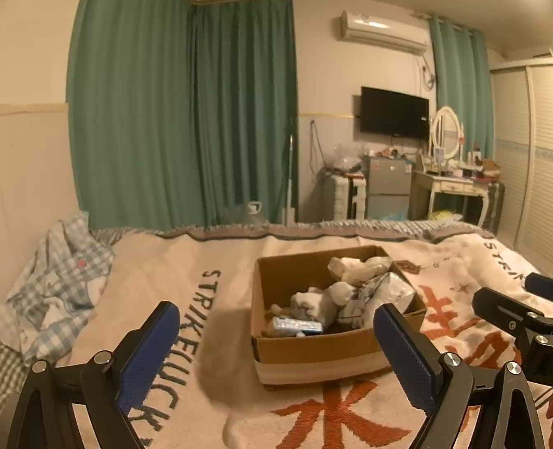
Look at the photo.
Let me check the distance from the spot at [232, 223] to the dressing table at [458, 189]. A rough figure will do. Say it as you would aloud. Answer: two thousand twenty-six millimetres
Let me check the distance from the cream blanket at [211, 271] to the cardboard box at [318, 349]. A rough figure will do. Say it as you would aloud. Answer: three hundred fifty-five millimetres
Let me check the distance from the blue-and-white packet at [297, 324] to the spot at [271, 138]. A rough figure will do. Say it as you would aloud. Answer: two thousand ninety-six millimetres
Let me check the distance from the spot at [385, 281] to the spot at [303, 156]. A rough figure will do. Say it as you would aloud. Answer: two thousand thirty-five millimetres
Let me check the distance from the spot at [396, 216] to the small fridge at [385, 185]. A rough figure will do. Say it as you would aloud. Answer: two hundred seventy-three millimetres
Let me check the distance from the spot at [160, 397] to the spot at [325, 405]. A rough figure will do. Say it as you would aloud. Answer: two hundred two millimetres
